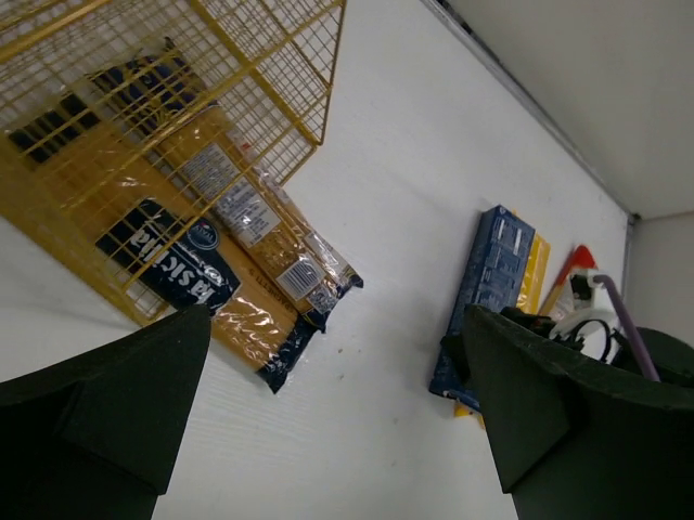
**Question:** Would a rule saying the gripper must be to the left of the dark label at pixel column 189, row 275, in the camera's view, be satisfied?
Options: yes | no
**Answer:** no

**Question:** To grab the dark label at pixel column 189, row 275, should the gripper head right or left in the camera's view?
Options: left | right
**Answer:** left

